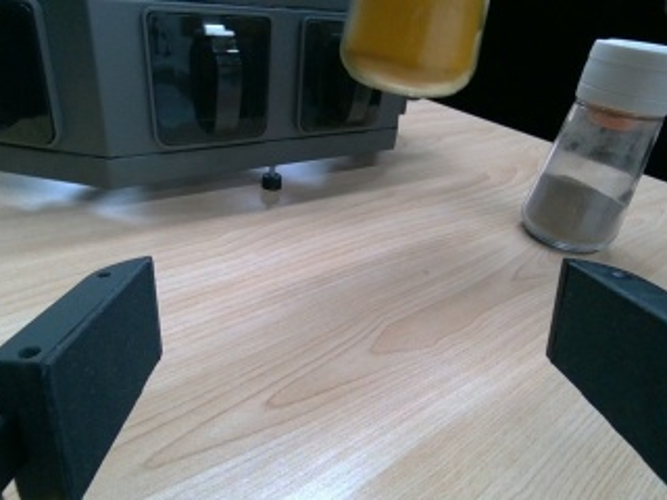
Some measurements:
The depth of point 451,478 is 17.8 centimeters.
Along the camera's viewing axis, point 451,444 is 19.2 centimeters out.
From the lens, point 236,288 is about 26.6 centimeters away.
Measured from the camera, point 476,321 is 26.9 centimeters away.
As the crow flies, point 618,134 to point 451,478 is 26.6 centimeters.
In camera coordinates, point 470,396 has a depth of 21.7 centimeters.
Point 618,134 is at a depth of 31.9 centimeters.
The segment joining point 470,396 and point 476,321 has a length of 6.2 centimeters.
